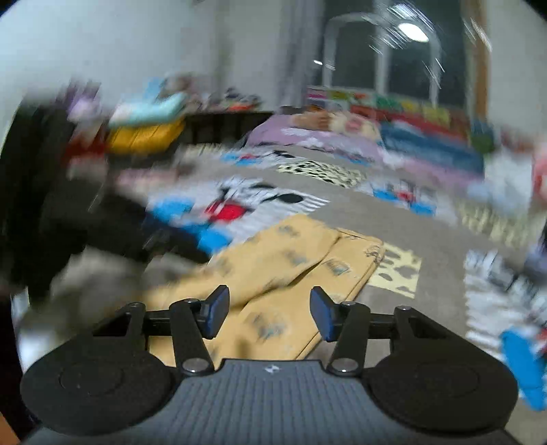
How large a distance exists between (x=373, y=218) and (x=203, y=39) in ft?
7.415

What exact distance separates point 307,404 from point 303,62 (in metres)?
1.970

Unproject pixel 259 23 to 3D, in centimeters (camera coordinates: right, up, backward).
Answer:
(-10.1, 178.6, -164.3)

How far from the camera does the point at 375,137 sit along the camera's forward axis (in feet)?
3.925

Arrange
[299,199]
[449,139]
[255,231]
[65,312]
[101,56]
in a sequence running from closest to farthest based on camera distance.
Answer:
[65,312], [255,231], [299,199], [449,139], [101,56]

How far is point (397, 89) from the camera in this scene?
1.363 m

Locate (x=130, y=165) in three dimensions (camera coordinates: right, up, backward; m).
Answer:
(-0.370, 0.175, -0.583)

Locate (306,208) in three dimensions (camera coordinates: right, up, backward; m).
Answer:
(0.071, 0.048, -0.507)

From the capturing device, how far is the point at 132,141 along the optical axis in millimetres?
547

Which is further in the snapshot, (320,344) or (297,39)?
(297,39)

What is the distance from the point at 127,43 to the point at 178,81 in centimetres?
56.6

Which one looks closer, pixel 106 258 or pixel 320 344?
pixel 320 344

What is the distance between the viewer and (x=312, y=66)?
1.582 meters

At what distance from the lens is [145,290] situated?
254 mm

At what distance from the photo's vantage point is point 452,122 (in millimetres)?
1186

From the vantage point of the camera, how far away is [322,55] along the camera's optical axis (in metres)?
1.527

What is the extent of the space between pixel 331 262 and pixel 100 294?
0.946 feet

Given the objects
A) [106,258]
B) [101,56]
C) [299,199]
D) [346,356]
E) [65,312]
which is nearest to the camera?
[346,356]

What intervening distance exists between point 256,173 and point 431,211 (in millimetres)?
503

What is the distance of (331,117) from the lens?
1.341m

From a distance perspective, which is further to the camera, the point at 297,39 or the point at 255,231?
the point at 297,39

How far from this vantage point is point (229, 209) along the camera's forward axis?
0.470 metres

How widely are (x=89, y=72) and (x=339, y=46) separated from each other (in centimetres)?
178.0
